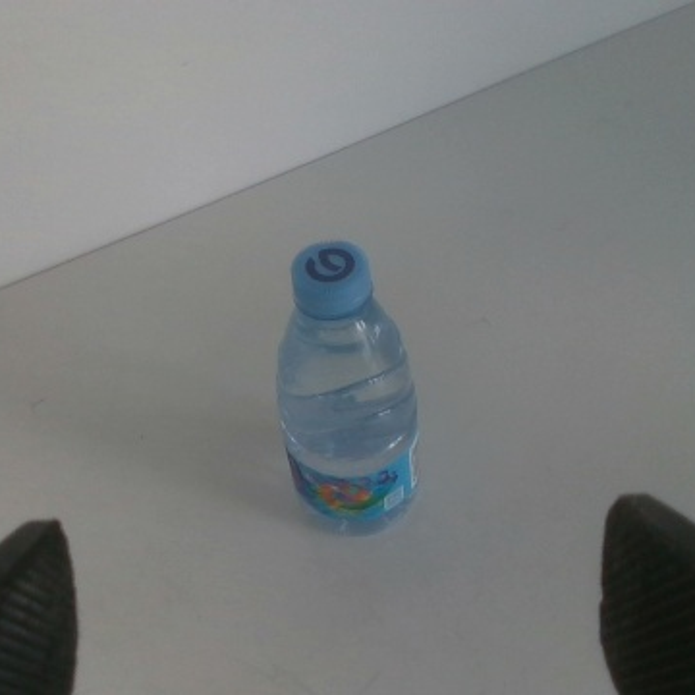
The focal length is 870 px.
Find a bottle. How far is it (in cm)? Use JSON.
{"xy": [346, 398], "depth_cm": 36.9}
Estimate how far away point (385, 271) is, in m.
0.580
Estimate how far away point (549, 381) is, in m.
0.500
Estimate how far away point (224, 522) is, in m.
0.463
